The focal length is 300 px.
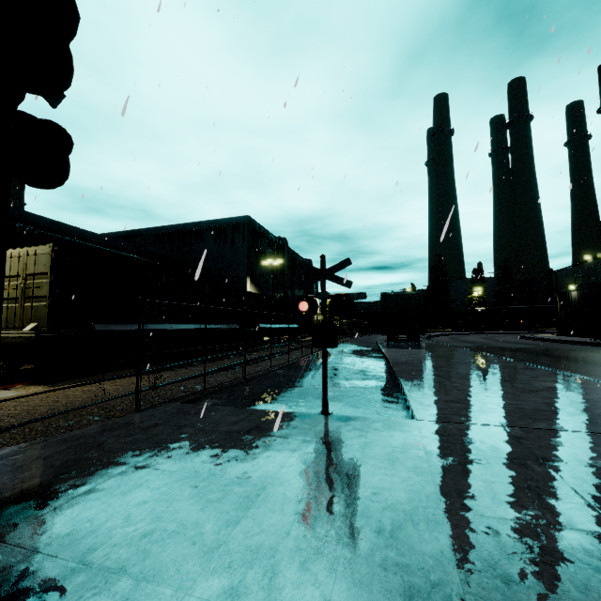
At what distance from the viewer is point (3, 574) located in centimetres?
191

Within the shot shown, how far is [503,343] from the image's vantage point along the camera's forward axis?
28.3m

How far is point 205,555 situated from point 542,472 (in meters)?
3.35

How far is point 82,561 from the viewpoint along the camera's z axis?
2.01 metres

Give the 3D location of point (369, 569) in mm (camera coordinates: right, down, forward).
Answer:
(440, 1715, 1915)

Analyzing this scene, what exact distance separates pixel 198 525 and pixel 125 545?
0.50 meters

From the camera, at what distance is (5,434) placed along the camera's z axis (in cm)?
430

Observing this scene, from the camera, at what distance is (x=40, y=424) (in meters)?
4.63

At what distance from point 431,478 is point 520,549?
3.26 ft

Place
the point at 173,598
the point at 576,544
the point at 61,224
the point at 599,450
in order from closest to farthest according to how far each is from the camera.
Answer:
the point at 173,598, the point at 576,544, the point at 599,450, the point at 61,224

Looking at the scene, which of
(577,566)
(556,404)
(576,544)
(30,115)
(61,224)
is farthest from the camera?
(61,224)

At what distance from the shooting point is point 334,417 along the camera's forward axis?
201 inches

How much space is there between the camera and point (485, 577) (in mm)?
1849

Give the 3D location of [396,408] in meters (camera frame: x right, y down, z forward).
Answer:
(2.32, 2.62, 7.25)

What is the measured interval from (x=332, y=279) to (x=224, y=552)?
4202 millimetres

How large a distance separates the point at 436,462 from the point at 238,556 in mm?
2381

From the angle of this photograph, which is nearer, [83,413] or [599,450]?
[599,450]

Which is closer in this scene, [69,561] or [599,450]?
[69,561]

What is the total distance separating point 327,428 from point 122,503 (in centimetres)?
274

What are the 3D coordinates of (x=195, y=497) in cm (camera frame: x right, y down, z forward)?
(-96, 180, 275)

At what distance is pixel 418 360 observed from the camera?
13.2m

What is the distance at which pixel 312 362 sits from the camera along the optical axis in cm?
1388

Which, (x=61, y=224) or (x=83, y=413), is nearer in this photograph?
(x=83, y=413)
